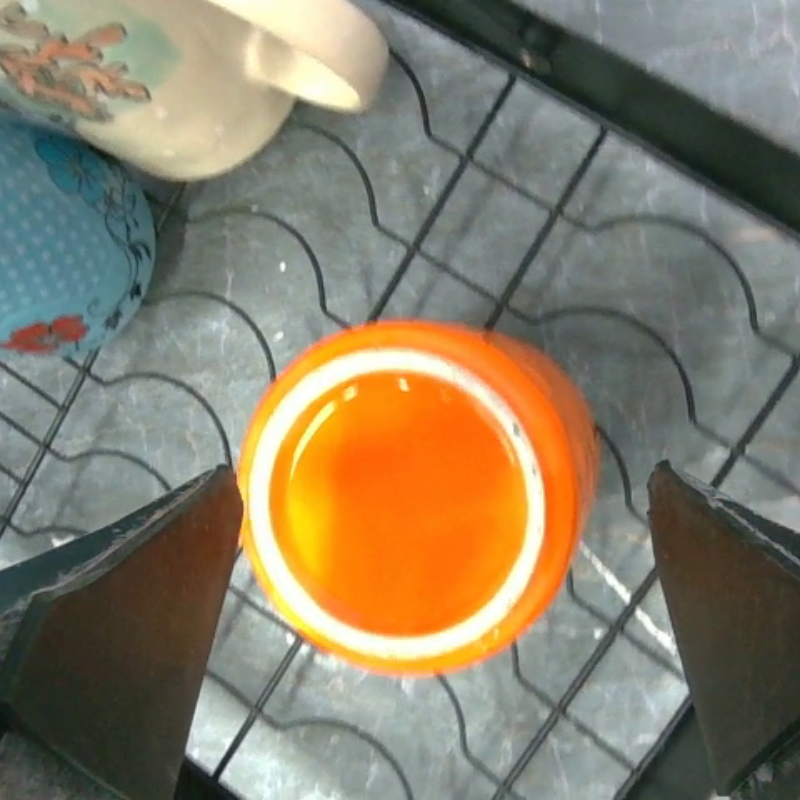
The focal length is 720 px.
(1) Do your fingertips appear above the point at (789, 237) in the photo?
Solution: No.
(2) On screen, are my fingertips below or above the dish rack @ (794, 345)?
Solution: In the image, the fingertips are below the dish rack @ (794, 345).
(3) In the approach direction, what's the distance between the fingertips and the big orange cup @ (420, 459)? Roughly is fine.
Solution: 1 centimetre.
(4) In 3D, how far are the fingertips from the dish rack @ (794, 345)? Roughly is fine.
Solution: The gap is 15 centimetres.
